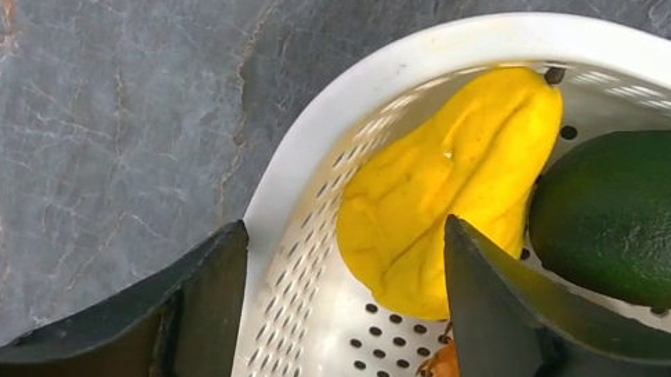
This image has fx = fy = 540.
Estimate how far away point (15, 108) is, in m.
0.26
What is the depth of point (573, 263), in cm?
17.2
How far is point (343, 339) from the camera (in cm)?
25.6
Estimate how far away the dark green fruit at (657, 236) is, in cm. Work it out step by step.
True size ≈ 5.5 cm
Endpoints: (657, 131), (657, 305)
Apparent size = 305 - 131 = 174 px
Distance = focal length × true size / apparent size = 540 × 5.5 / 174 = 17.1 cm
